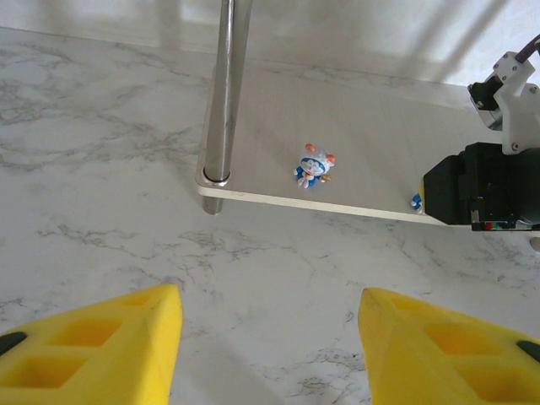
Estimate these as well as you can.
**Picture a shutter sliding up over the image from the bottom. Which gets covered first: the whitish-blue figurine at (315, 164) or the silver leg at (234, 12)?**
the whitish-blue figurine

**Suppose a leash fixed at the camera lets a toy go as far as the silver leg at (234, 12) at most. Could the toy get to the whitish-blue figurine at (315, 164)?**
no

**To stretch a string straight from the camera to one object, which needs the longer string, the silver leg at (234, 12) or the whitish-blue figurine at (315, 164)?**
the whitish-blue figurine

